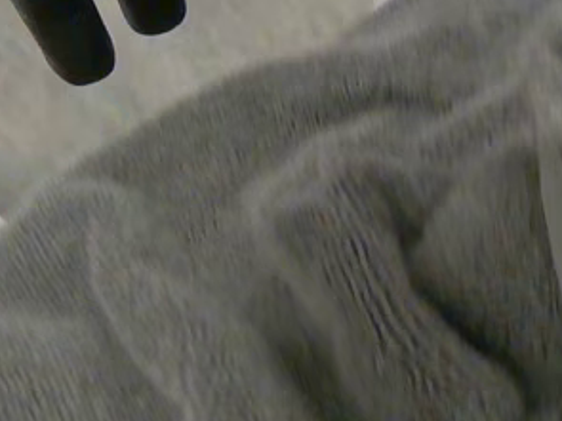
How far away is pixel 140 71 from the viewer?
0.505 m

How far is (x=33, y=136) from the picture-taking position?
0.501 metres

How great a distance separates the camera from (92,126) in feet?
1.664

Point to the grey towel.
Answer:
[334,351]

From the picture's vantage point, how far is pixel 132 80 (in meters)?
0.505
